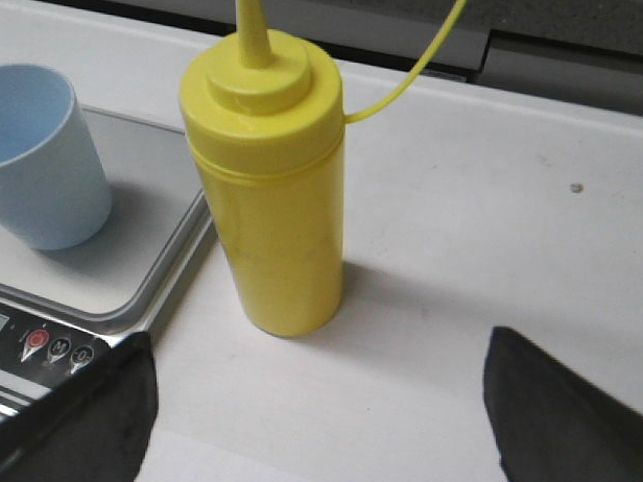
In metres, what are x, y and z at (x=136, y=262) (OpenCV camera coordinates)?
(-0.105, 0.012, 0.293)

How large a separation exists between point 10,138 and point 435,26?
315 mm

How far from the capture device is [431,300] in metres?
0.32

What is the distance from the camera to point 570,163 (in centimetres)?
37.7

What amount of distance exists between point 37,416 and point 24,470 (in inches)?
0.58

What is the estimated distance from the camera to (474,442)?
0.885 ft

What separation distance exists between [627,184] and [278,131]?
11.88 inches

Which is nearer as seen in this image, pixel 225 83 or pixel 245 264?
pixel 225 83

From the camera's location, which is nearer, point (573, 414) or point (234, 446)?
point (573, 414)

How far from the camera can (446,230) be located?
0.35 m

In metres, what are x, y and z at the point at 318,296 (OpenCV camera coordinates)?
(-0.001, 0.030, 0.275)

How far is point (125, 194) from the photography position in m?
0.32

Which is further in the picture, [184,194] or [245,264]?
[184,194]

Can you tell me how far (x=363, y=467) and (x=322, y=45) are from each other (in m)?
0.35

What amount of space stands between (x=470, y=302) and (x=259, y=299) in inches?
5.17

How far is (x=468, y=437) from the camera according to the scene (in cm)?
27.1

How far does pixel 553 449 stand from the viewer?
0.09 metres

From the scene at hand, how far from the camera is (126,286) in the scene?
0.29 m

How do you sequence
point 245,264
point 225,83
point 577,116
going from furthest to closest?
point 577,116, point 245,264, point 225,83

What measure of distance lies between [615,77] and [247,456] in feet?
1.24

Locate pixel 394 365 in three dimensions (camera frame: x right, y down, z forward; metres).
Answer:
(0.041, 0.070, 0.293)

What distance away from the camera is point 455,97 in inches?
16.58

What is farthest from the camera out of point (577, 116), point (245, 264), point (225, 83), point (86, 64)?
point (86, 64)
